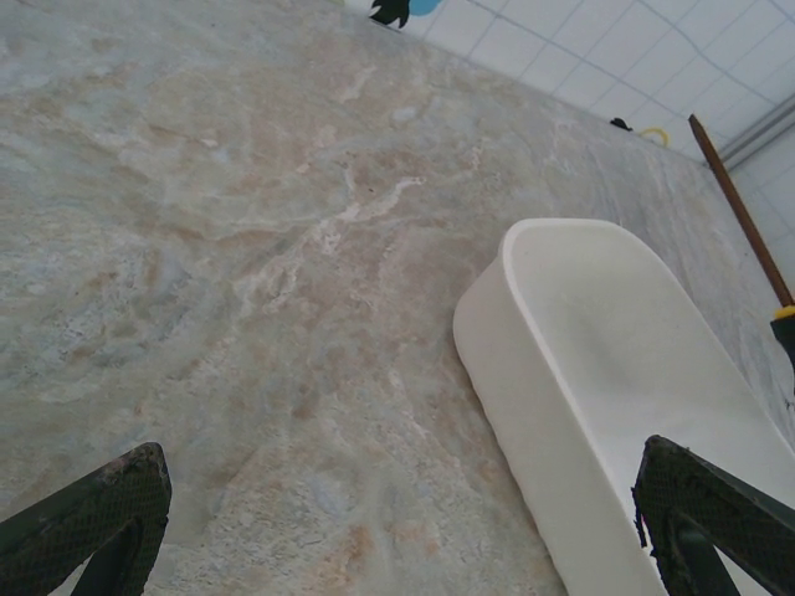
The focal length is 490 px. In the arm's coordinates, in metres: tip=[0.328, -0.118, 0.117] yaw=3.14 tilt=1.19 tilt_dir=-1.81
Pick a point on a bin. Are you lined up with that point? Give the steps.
Bin: pixel (596, 360)
Spot straight below the gripper: (245, 555)
Offset right in the image ≈ 0.218 m
Offset up in the image ≈ 0.136 m
Image right, in the arm's axes = (cos(yaw), sin(yaw)) = (cos(3.14), sin(3.14)) = (-1.000, 0.002)
Image up, in the arm's axes = (-sin(yaw), cos(yaw)) = (-0.002, -1.000)
Move = offset right × image right + offset up × image up = 0.218 × (-1.000, 0.002) + 0.136 × (-0.002, -1.000) = (-0.218, -0.136) m
New position = tip + move = (0.328, -0.118) + (-0.218, -0.136) = (0.110, -0.254) m
Distance to move = √((-0.218)² + (-0.136)²) = 0.257 m
Lined up (within 0.02 m)? 0.257 ≥ 0.02, so no
